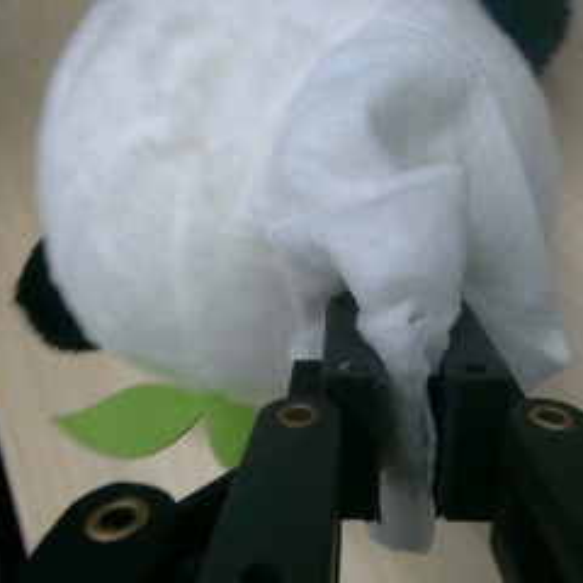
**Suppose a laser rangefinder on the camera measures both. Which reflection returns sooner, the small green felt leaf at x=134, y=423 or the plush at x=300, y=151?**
The plush

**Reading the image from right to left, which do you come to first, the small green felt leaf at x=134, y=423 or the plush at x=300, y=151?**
The plush

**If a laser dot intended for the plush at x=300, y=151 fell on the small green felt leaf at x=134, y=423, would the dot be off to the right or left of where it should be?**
Left

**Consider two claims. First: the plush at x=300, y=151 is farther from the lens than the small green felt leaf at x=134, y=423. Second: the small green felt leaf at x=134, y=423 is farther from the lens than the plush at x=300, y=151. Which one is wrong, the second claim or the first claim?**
The first claim

